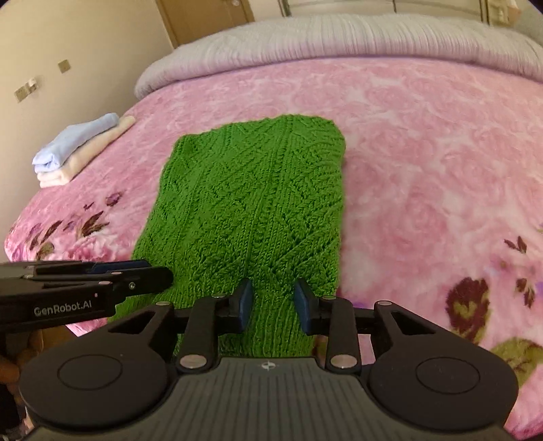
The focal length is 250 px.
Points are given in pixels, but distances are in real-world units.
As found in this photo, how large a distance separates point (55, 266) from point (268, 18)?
2.257 meters

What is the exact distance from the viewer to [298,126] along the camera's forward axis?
0.256 meters

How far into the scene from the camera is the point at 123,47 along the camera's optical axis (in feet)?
4.571

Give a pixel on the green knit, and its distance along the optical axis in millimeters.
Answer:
(257, 203), 192 millimeters

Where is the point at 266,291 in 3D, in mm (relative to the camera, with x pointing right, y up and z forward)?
(-1, -34, 146)

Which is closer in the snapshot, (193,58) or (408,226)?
(408,226)

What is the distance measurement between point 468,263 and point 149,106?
3.312 ft

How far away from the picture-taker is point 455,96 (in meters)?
0.374

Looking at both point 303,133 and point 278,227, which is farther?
point 303,133

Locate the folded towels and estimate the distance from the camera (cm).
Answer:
[80,151], 53.2 cm

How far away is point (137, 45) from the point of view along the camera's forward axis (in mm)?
1512

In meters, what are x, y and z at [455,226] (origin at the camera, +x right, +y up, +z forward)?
(0.171, 0.005, 0.188)

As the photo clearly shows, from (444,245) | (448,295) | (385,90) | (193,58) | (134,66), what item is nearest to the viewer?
(448,295)

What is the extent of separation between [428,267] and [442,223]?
54mm

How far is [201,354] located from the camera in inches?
2.39

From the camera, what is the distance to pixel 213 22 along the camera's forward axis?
1.634 meters

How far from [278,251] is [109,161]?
0.568 meters

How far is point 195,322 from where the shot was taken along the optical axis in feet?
0.255

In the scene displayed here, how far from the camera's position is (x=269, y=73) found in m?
0.671
